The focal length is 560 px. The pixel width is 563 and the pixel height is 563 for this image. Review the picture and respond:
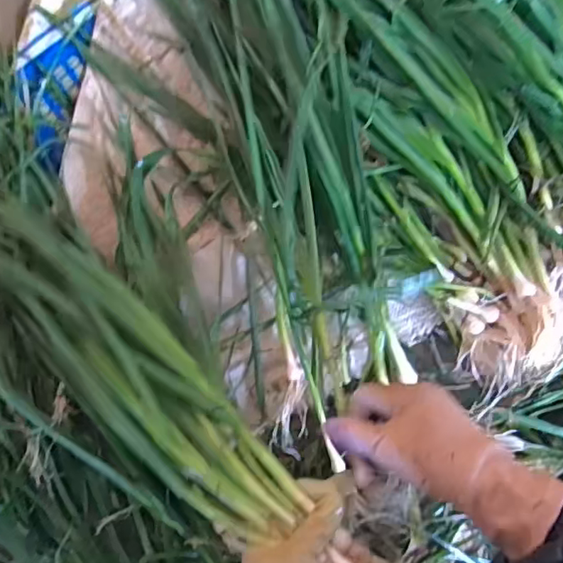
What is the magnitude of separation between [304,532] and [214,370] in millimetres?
191

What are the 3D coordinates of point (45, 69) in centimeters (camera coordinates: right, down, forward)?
(-25.7, -22.4, 65.5)

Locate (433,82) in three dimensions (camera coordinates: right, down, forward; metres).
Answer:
(0.146, -0.186, 0.573)

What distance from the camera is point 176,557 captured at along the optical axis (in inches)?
19.27

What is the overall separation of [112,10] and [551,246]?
52.3 cm

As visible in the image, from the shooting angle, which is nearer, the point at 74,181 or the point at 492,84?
the point at 492,84

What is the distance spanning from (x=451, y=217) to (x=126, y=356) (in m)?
0.343

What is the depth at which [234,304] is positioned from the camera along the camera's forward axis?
23.70 inches

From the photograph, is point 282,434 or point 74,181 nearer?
point 282,434

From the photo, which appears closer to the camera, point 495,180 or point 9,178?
point 495,180

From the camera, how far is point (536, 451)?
52.6 centimetres

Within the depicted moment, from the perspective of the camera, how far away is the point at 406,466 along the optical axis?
388 millimetres

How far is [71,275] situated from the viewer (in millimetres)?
509

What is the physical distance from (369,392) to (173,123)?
377 mm

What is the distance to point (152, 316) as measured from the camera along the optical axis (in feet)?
1.648

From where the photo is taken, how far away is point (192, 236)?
61.4 centimetres

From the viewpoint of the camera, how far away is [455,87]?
0.571 m

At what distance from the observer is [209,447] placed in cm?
43.8

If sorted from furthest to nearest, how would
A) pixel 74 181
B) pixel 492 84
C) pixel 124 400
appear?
pixel 74 181, pixel 492 84, pixel 124 400

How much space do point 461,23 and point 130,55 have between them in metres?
0.345

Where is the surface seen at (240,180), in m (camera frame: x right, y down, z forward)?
(-0.044, -0.102, 0.615)

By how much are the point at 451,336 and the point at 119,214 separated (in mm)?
371

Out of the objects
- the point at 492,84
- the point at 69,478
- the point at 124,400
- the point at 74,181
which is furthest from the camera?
the point at 74,181
